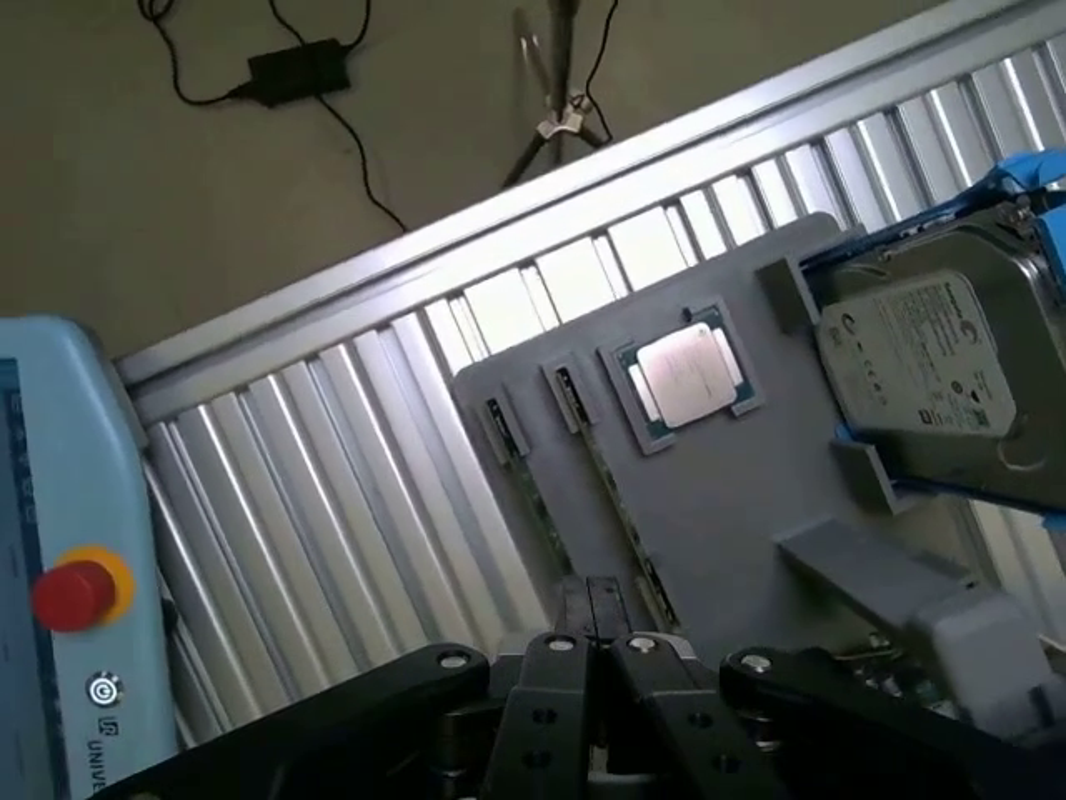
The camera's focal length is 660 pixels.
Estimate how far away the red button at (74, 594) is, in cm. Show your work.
Physical size ≈ 2.9 cm
Endpoints: (74, 562), (74, 630)
Size in pixels = 630 - 562 = 68 px
Depth = focal length × physical size / size in pixels = 660 × 2.9 / 68 = 28.1 cm
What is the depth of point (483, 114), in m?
1.131
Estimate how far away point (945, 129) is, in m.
0.331
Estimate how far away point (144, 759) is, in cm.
30.0
